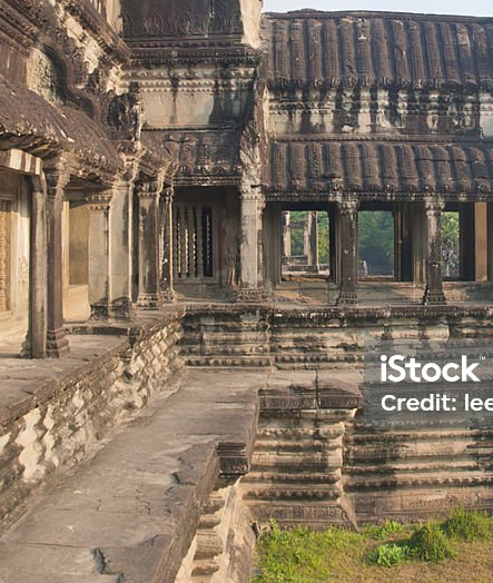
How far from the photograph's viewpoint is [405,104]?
568 inches

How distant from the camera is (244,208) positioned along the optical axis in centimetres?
1377

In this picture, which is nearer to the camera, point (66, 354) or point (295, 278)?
point (66, 354)

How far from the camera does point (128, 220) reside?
10.4m

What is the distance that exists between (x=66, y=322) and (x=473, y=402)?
17.3ft

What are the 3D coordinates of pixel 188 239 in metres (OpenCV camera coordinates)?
(-1.08, -1.00, 15.49)

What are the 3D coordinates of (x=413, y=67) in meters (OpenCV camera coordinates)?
(3.10, -4.18, 14.53)

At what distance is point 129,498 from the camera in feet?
20.6

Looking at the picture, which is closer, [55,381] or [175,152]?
[55,381]

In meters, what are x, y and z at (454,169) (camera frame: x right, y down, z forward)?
(3.67, -2.14, 13.88)

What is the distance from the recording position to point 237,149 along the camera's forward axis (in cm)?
1382

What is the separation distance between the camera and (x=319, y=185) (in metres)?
13.7

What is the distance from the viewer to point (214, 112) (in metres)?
14.2

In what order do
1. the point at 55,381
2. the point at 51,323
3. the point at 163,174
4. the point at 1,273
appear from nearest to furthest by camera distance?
the point at 55,381
the point at 51,323
the point at 1,273
the point at 163,174

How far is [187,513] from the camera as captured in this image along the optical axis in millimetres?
6049

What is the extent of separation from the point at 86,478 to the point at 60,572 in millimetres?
1818

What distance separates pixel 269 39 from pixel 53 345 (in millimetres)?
9143

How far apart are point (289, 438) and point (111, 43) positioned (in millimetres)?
6883

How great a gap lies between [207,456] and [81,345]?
76.3 inches

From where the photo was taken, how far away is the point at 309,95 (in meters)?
14.4

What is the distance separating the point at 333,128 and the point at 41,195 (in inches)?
311

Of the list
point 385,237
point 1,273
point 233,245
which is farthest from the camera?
point 385,237
